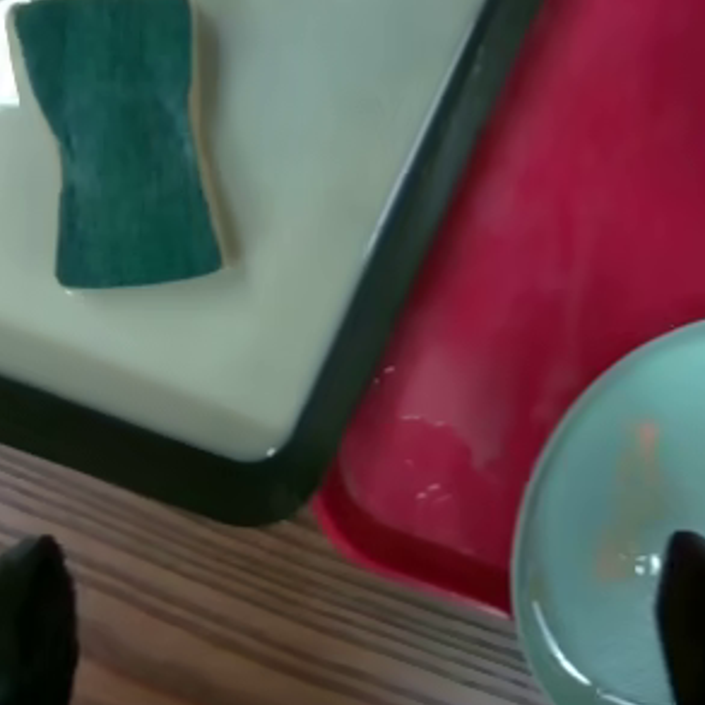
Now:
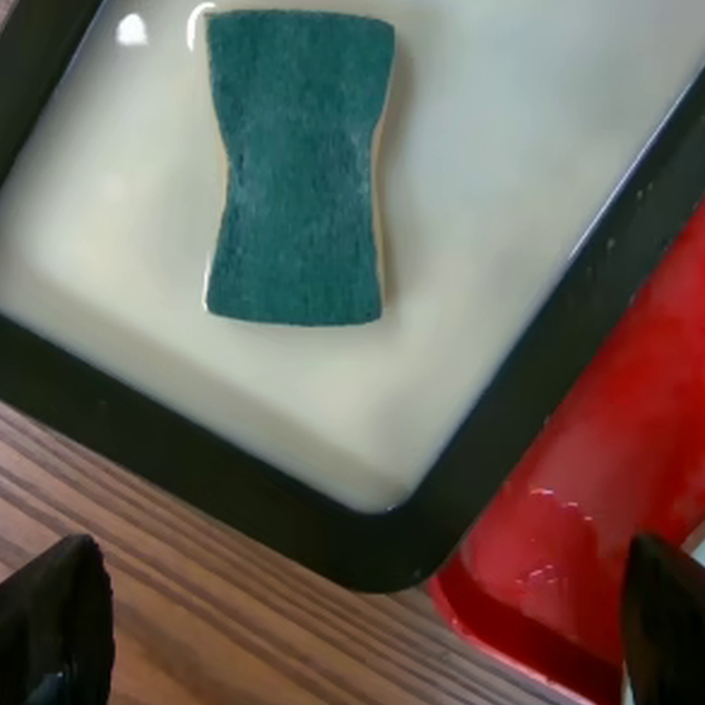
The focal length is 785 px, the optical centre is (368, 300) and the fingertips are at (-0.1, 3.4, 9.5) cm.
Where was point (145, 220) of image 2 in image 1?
out of view
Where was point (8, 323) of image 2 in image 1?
out of view
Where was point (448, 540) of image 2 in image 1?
[321, 466]
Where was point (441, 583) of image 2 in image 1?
[331, 517]
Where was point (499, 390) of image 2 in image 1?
[353, 325]
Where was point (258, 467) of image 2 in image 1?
[140, 435]
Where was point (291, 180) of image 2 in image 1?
[117, 150]
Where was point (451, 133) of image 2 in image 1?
[265, 93]
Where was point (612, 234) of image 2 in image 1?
[425, 164]
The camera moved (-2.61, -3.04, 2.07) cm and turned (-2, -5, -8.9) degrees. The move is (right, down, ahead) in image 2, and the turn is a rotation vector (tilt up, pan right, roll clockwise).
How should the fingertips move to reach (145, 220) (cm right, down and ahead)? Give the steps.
Same point in image 1: out of view, so can't triangulate
Depth ~ 25.4 cm
Right of the camera = (x - centre x) * depth / focal length = (145 - 368) * 25.4 / 785 = -7.2 cm
Down from the camera = (y - centre y) * depth / focal length = (220 - 300) * 25.4 / 785 = -2.6 cm
Offset = (right, down, depth) - fingertips = (-7.2, -2.6, 25.4) - (-0.1, 3.4, 9.5) = (-7.1, -6.0, 15.9) cm
If I closed now, would that point be between the fingertips? no
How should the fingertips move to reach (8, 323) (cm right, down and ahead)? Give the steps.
Same point in image 1: out of view, so can't triangulate
Depth ~ 25.4 cm
Right of the camera = (x - centre x) * depth / focal length = (8 - 368) * 25.4 / 785 = -11.6 cm
Down from the camera = (y - centre y) * depth / focal length = (323 - 300) * 25.4 / 785 = 0.7 cm
Offset = (right, down, depth) - fingertips = (-11.6, 0.7, 25.4) - (-0.1, 3.4, 9.5) = (-11.5, -2.7, 15.9) cm
If I closed now, would that point be between the fingertips? no
